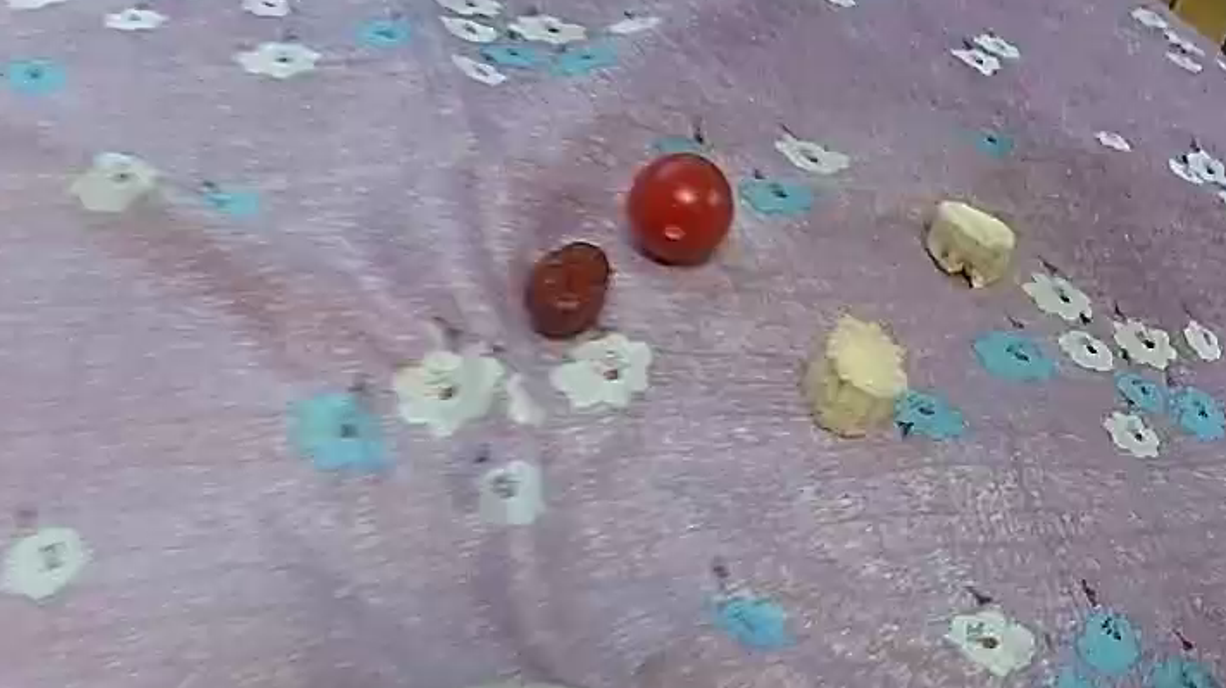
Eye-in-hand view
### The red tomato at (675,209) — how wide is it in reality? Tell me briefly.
Just about 2.9 centimetres.

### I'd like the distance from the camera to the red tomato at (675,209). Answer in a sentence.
That's 26.7 centimetres.

